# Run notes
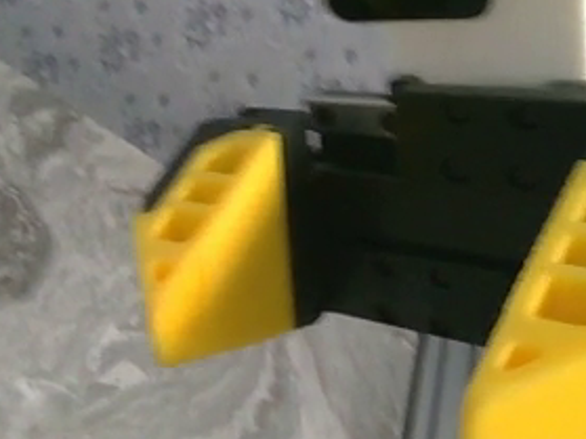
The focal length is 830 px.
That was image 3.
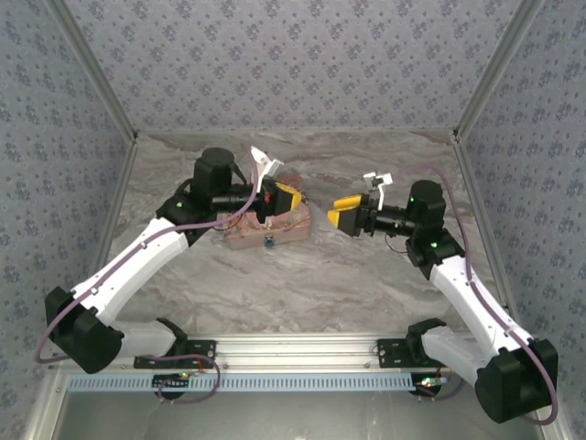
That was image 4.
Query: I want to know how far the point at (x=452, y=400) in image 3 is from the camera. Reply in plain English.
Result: The point at (x=452, y=400) in image 3 appears at a camera distance of 27.4 inches.
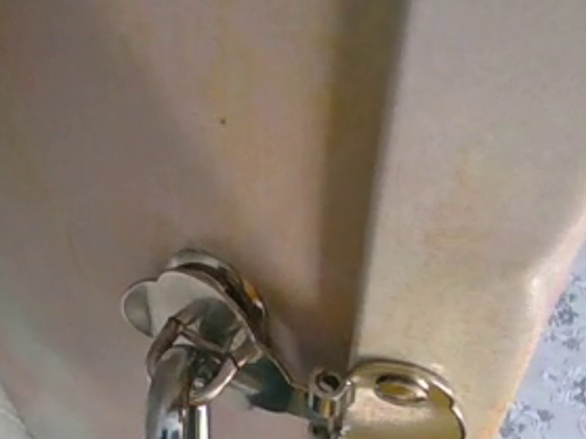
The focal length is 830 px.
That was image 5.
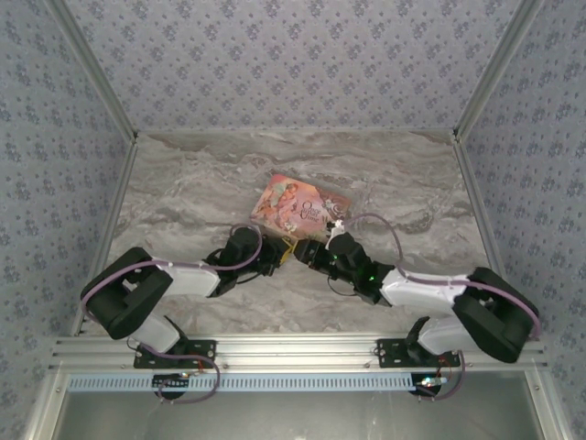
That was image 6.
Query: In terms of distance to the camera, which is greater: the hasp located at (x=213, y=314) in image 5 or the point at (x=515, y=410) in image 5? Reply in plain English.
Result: From the camera's viewpoint, the farther of the hasp located at (x=213, y=314) in image 5 and the point at (x=515, y=410) in image 5 is the point at (x=515, y=410) in image 5.
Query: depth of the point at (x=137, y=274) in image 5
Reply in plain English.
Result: The range from the camera to the point at (x=137, y=274) in image 5 is 3.6 inches.
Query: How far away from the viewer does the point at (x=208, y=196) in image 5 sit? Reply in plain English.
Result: Seen from the camera, the point at (x=208, y=196) in image 5 lies at a depth of 3.0 inches.
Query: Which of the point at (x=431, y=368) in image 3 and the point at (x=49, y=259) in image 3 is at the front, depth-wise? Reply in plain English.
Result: Comparing the point at (x=431, y=368) in image 3 and the point at (x=49, y=259) in image 3, the smaller distance from the camera belongs to the point at (x=49, y=259) in image 3.
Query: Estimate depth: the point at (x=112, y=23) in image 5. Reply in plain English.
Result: The scene depth at the point at (x=112, y=23) in image 5 is 2.6 inches.
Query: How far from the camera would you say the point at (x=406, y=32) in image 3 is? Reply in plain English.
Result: Seen from the camera, the point at (x=406, y=32) in image 3 lies at a depth of 8.3 inches.
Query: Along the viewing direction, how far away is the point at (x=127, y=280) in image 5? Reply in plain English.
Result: Relative to the camera, the point at (x=127, y=280) in image 5 sits at a depth of 3.7 inches.
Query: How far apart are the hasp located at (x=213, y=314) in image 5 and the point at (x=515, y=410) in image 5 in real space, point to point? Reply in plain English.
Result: The vector from the hasp located at (x=213, y=314) in image 5 to the point at (x=515, y=410) in image 5 has a length of 26.1 inches.
